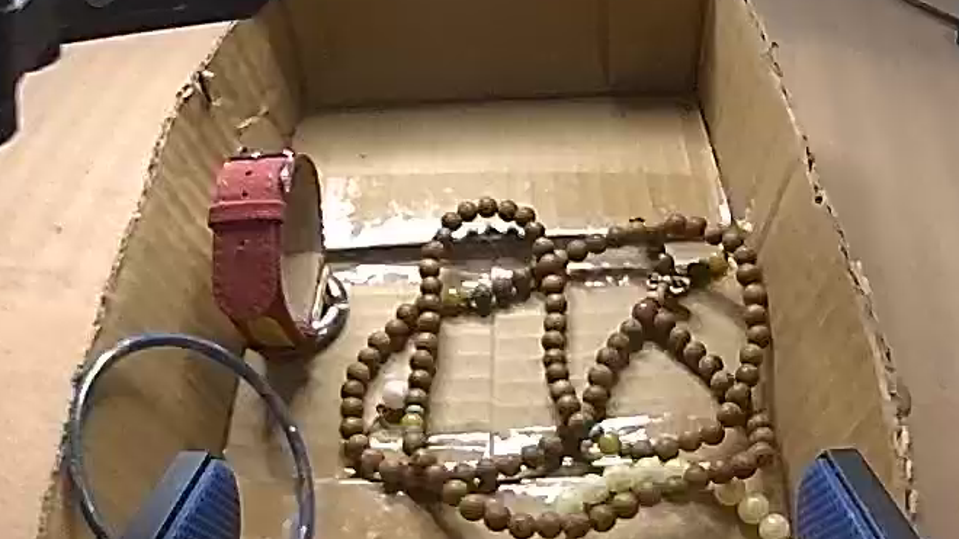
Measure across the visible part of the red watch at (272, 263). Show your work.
Actual size ≈ 5.9 cm
Endpoints: (246, 155), (294, 354)
Size in pixels = √((294 − 246)² + (354 − 155)²) = 205 px
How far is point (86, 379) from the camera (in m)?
0.18
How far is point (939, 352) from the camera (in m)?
0.25
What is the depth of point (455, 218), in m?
0.28
